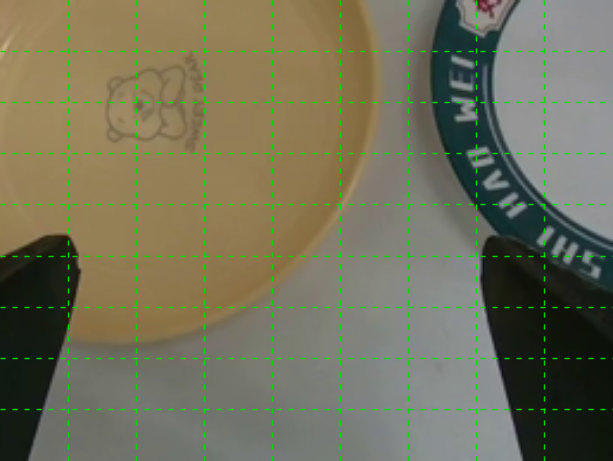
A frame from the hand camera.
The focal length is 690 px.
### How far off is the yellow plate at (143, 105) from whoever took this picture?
about 29.7 cm

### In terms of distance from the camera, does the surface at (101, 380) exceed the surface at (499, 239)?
yes

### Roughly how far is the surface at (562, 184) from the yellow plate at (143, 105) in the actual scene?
about 17.6 cm

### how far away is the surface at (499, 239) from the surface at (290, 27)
about 18.1 cm

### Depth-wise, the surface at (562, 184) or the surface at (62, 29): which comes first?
the surface at (562, 184)

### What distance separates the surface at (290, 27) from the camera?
about 29.1 cm

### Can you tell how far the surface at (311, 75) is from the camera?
about 28.6 cm

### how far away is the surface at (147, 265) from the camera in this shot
about 27.9 cm

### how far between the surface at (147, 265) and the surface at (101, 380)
about 4.8 cm

